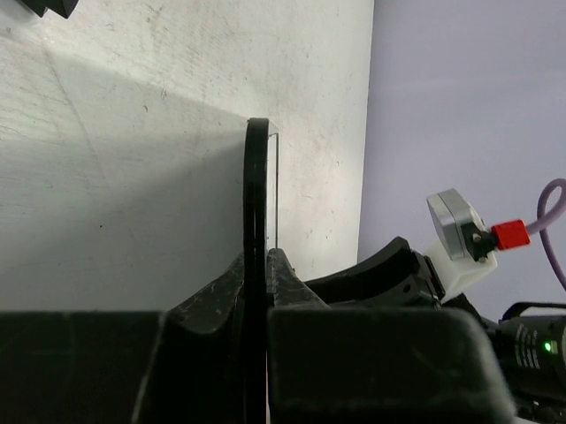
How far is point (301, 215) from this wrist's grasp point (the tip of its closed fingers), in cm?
33.3

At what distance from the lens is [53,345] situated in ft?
0.106

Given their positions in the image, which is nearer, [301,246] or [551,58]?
[301,246]

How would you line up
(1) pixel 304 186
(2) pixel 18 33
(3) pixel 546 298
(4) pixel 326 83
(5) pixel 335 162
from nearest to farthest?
(2) pixel 18 33, (1) pixel 304 186, (4) pixel 326 83, (5) pixel 335 162, (3) pixel 546 298

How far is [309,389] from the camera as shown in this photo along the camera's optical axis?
0.098ft

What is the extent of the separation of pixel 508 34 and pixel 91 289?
3.031 ft

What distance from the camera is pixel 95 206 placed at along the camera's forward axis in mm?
195

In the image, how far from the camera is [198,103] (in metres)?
0.269

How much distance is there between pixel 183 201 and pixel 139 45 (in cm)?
10.8

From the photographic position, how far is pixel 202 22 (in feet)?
0.874

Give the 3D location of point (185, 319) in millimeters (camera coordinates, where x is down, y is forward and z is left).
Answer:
(22, 74, 19)

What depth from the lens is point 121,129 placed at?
0.207 m

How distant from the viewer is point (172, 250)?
0.832 ft

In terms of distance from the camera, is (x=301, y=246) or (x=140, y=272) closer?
(x=140, y=272)

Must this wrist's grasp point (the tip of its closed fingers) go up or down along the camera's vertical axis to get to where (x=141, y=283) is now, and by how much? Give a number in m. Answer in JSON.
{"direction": "down", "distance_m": 0.029}

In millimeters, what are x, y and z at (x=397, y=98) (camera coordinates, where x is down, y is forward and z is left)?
(-281, 830, -291)

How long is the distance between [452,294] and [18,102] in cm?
28.8

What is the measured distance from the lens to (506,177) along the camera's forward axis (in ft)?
2.422

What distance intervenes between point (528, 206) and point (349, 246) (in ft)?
1.255

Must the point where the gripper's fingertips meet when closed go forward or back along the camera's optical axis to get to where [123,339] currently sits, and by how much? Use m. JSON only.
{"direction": "back", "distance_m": 0.117}

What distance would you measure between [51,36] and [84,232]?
0.099 meters

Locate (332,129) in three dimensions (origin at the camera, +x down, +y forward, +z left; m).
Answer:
(-0.146, 0.587, -0.096)

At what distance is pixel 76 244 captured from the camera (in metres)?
0.186

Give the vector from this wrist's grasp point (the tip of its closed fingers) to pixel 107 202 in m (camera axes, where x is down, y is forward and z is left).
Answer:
(-0.024, 0.052, 0.093)

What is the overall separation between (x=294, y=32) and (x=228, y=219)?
257 mm

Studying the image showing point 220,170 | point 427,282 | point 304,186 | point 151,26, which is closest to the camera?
point 151,26

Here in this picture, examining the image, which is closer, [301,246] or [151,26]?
[151,26]
